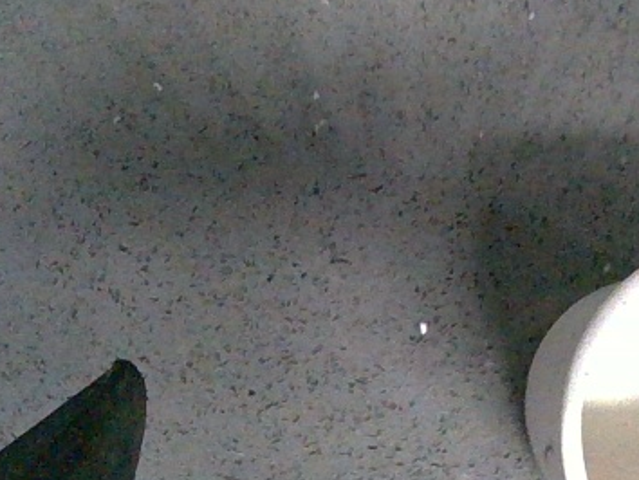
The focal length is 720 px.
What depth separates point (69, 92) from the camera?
277mm

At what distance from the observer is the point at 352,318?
24.6 centimetres

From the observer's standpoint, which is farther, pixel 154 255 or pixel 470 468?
pixel 154 255

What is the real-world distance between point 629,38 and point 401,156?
0.307 feet

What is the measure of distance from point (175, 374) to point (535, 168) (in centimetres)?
14.3

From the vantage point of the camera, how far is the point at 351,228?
0.252 meters

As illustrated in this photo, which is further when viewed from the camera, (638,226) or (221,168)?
(221,168)

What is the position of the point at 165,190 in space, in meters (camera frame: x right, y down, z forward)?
(-0.055, -0.018, 0.263)

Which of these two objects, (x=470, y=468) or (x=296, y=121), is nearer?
(x=470, y=468)

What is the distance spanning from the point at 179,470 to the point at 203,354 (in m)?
0.038

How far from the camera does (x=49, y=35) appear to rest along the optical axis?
11.17 inches

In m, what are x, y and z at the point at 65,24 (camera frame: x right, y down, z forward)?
(-0.098, -0.083, 0.284)

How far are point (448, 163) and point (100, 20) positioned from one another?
145mm

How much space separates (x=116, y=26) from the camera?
281 millimetres

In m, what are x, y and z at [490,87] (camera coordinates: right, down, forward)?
(0.062, -0.055, 0.256)

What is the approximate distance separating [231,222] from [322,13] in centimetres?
8.6

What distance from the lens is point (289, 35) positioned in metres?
0.270

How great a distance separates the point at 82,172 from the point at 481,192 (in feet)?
0.474

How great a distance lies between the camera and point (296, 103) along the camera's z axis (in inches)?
10.40

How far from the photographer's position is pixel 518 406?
0.236 m

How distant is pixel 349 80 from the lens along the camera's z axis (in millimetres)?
263
